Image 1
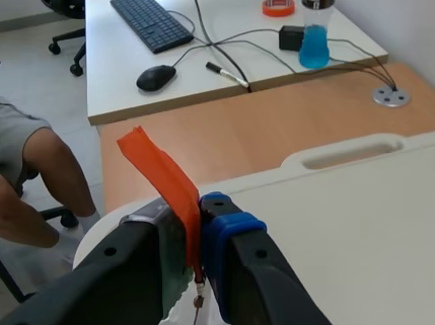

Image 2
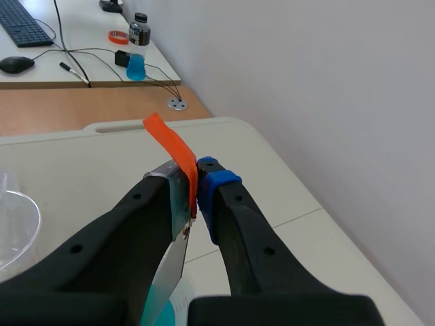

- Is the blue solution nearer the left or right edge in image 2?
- Left.
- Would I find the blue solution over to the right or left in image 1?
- Right.
